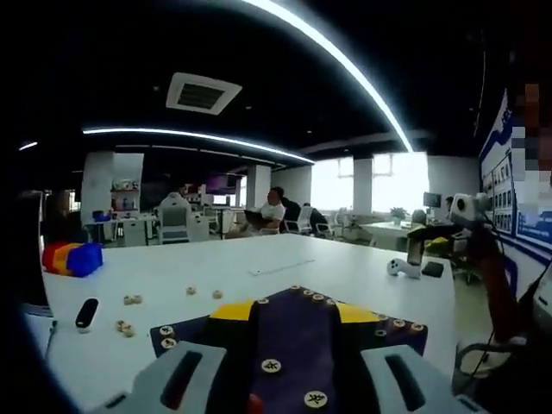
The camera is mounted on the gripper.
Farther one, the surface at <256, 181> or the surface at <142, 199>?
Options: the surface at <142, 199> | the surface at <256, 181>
the surface at <256, 181>
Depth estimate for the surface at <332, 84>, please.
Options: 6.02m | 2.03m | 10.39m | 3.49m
2.03m
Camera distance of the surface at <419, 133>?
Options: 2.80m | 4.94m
2.80m
